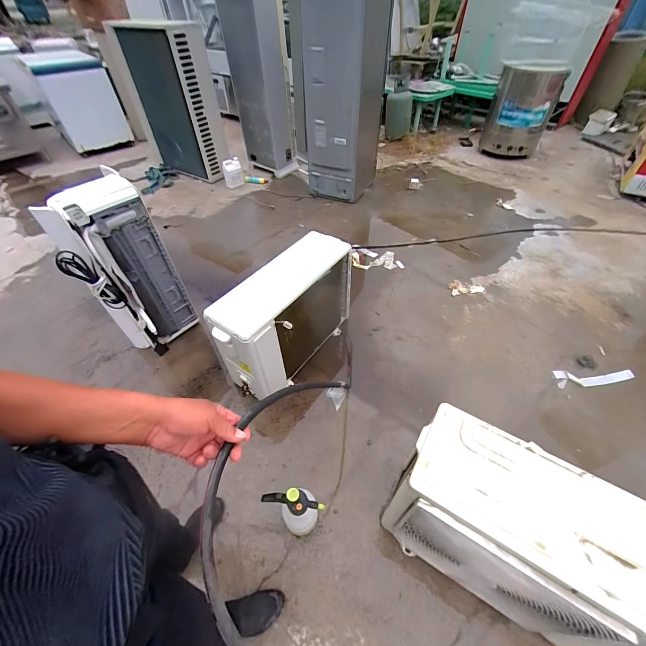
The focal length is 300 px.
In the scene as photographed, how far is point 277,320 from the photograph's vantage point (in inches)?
51.83

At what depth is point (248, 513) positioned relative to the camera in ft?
4.10

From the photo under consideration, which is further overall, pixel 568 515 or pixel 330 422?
pixel 330 422

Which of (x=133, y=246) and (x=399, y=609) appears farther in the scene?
(x=133, y=246)

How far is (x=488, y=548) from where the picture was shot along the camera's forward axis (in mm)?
751

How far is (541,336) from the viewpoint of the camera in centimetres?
189.3

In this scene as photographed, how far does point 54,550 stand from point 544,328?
237.9cm

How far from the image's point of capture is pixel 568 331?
1.92 m

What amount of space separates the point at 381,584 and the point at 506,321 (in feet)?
5.37

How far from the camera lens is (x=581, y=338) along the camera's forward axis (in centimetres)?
188.8

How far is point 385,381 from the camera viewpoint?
1.70 metres

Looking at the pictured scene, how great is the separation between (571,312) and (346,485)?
190.4cm

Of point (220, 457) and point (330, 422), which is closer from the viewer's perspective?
point (220, 457)

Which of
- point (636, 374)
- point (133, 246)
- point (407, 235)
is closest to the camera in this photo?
point (133, 246)

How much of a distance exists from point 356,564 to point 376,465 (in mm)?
368

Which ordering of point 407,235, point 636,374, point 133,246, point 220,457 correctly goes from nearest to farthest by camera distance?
point 220,457 → point 133,246 → point 636,374 → point 407,235

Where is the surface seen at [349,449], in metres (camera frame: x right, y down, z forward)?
(0.125, 0.591, 1.421)

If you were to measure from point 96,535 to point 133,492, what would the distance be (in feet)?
0.52

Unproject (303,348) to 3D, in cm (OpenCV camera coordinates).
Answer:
(-10.8, 13.7, 165.7)

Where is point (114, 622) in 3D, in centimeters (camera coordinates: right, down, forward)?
(-21.3, 30.7, 31.1)

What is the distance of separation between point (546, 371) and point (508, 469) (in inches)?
46.73

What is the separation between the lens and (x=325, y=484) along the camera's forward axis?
1.34m

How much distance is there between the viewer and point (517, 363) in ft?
5.63
